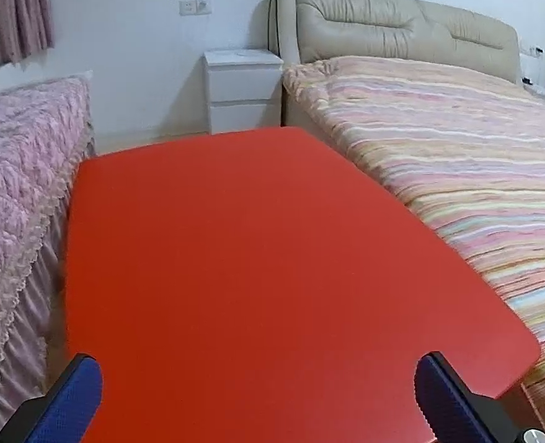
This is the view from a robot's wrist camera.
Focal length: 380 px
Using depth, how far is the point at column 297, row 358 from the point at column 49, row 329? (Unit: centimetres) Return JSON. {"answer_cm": 35.3}
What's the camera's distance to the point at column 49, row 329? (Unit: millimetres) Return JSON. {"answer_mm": 457}
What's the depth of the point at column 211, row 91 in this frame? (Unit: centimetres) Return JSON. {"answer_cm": 169.7}
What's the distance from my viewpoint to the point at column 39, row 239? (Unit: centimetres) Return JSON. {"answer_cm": 47.4}
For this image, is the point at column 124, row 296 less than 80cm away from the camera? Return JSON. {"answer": true}
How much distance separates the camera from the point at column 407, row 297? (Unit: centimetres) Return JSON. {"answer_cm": 44.3}
